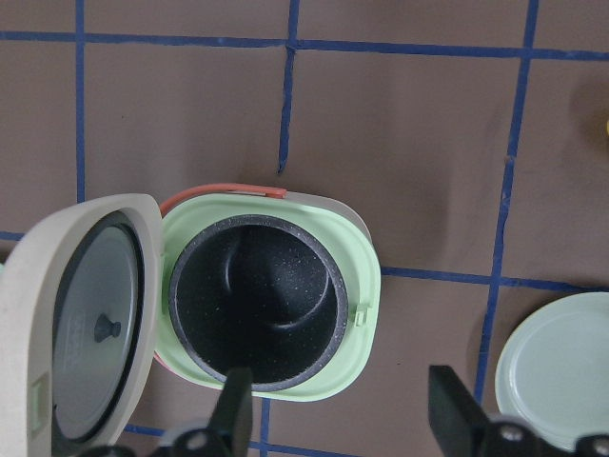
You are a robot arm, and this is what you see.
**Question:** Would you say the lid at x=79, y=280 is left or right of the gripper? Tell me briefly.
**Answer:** Left, that's it.

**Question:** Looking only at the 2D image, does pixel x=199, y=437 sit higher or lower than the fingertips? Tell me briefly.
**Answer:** In the 2D image, pixel x=199, y=437 appears lower than the fingertips.

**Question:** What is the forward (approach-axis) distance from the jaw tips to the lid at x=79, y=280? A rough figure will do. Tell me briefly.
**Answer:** About 92 millimetres, forward only.

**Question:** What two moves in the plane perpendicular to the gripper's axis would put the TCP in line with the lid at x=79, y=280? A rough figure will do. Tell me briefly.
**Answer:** It's 141 millimetres left and 21 millimetres up.

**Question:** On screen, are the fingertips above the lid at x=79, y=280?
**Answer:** No.

